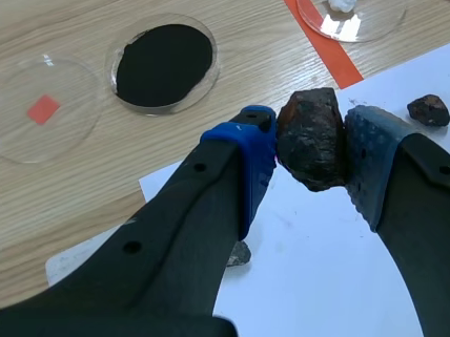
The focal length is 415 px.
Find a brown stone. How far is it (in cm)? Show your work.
Pixel: (309, 134)
Endpoints: (312, 89), (312, 190)
Apparent span = 190 - 89 = 101 px
Real span ~ 3.4 cm
Distance = focal length * real span / apparent span = 415 * 3.4 / 101 = 14.0 cm
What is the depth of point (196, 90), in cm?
31.7
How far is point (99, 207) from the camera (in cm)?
27.9
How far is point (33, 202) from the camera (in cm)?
28.3
